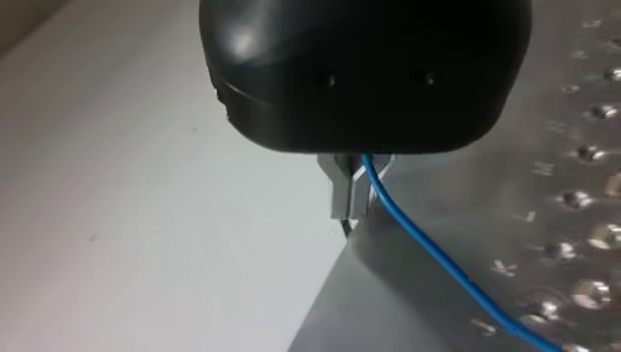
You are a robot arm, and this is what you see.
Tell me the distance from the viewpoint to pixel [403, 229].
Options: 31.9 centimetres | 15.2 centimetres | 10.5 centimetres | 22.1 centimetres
15.2 centimetres
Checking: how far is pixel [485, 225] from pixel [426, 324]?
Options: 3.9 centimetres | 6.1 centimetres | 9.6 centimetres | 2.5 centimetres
3.9 centimetres
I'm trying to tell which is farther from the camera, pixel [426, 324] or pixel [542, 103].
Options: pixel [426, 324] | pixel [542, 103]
pixel [542, 103]
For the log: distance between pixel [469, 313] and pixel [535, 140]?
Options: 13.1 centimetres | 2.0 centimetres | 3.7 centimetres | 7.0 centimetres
7.0 centimetres
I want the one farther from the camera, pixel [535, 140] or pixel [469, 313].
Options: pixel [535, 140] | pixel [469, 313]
pixel [535, 140]
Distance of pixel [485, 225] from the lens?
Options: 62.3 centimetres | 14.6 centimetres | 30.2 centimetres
14.6 centimetres
